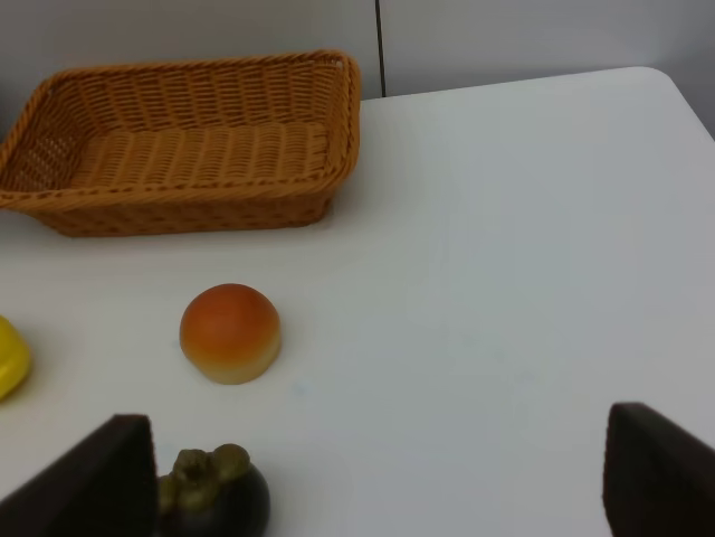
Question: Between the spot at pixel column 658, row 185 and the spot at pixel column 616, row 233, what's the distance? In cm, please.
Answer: 7.0

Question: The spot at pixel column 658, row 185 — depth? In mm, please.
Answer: 554

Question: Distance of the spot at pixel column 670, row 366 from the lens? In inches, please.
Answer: 17.1

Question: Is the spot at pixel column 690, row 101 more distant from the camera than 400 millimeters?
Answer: yes

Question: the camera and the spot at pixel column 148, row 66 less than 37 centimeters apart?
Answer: no

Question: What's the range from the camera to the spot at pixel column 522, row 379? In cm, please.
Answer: 43.8

